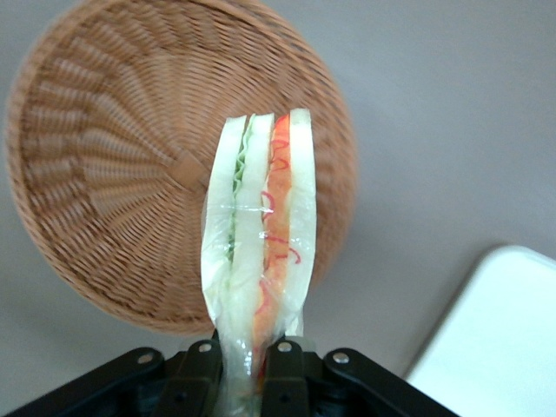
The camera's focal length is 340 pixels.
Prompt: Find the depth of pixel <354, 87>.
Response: 305 millimetres

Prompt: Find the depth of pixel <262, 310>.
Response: 132 millimetres

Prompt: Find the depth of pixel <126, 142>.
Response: 315 millimetres

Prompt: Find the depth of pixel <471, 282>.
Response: 342 millimetres

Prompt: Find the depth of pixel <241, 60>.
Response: 294 millimetres

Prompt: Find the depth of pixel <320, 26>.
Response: 295 millimetres

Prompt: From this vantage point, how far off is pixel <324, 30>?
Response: 296 millimetres

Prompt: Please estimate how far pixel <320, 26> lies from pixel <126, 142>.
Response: 206 millimetres

